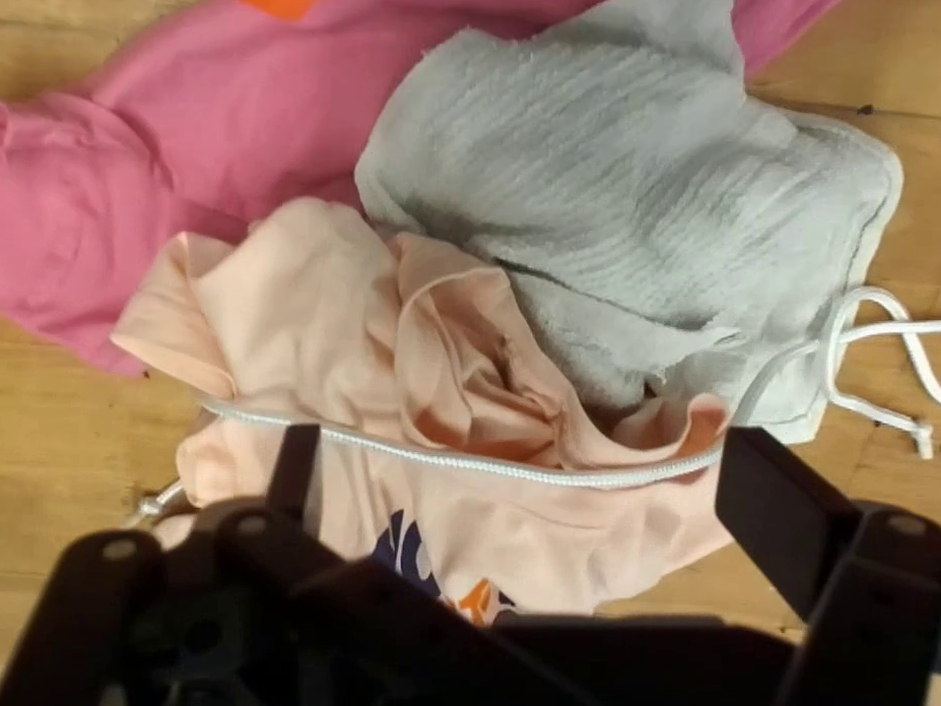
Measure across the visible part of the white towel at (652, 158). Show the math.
Actual size ≈ 13.5 cm
Opposite edges: (524, 309), (740, 56)
Size in pixels = √((740 − 524)² + (309 − 56)²) = 333 px
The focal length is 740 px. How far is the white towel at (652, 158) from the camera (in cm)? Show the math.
Depth = focal length × actual size / size in pixels = 740 × 13.5 / 333 = 30.0 cm
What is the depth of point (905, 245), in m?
0.348
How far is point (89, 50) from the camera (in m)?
0.311
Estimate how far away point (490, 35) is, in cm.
27.8
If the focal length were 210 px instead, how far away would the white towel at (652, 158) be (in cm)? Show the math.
Depth = focal length × actual size / size in pixels = 210 × 13.5 / 333 = 8.5 cm
